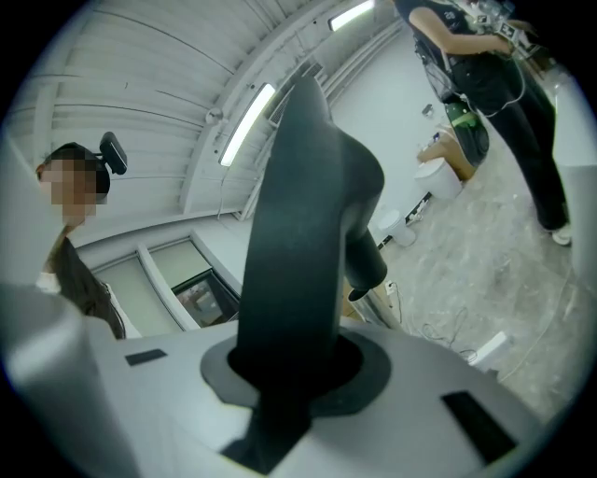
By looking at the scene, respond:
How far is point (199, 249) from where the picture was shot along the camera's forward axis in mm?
1909

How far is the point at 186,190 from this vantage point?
1.526 meters

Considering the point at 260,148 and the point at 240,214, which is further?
the point at 240,214

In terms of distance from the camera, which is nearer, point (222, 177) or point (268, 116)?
point (268, 116)

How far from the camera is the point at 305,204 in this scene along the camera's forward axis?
0.060 meters

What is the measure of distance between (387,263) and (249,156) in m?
2.796

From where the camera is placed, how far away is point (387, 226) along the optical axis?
1.675 metres

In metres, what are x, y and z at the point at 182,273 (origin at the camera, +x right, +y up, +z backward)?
(-1.549, -0.422, -1.519)

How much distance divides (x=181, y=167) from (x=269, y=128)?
4.975 feet

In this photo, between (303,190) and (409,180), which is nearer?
(303,190)

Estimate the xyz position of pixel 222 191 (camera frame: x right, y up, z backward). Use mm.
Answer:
(-1377, 876, -2249)

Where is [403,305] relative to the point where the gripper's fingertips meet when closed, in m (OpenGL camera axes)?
(0.939, -0.530, -0.929)

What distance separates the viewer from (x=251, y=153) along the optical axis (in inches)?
84.08

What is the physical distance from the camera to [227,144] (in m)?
1.393

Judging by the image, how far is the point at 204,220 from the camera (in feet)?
7.118

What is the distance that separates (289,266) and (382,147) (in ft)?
9.122

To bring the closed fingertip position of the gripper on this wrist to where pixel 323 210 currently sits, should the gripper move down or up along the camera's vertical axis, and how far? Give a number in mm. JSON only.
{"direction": "up", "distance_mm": 66}

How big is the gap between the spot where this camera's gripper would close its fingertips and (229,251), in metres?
2.226

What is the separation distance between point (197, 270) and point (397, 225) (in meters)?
2.742

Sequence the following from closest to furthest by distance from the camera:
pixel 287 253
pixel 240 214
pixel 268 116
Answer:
pixel 287 253 → pixel 268 116 → pixel 240 214

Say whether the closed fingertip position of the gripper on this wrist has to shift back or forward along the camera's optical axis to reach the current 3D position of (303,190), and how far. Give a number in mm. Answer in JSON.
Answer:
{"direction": "back", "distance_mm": 46}

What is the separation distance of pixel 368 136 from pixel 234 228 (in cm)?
290.7

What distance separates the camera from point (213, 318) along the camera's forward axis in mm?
1555

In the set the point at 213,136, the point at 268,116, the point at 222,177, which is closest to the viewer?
the point at 213,136

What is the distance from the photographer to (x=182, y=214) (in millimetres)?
1653

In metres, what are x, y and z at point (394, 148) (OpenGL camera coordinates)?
(1.556, 1.523, -1.827)

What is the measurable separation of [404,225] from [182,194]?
3.039 meters
